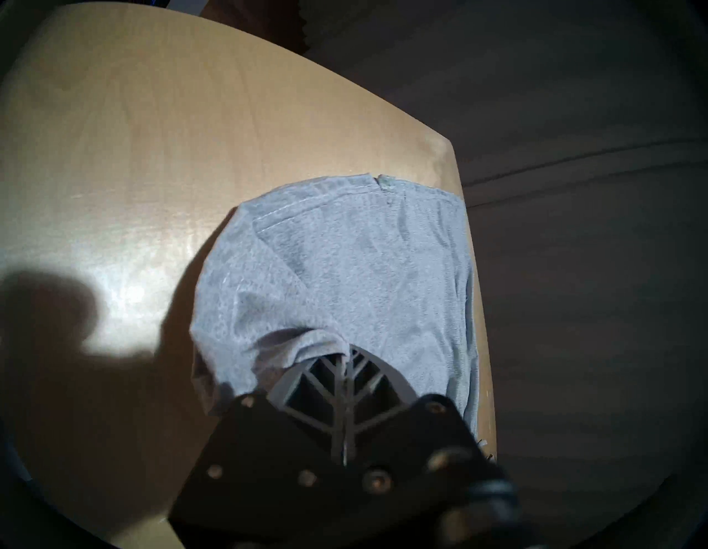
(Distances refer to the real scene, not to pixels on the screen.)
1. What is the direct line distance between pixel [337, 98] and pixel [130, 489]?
305mm
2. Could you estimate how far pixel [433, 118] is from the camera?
983mm
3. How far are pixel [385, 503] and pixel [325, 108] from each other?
254mm
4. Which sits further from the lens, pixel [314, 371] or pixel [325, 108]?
pixel [325, 108]
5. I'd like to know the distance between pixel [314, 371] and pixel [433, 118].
1132mm
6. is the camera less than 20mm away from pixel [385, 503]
no
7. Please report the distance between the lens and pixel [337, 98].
233mm
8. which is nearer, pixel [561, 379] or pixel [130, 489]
pixel [130, 489]
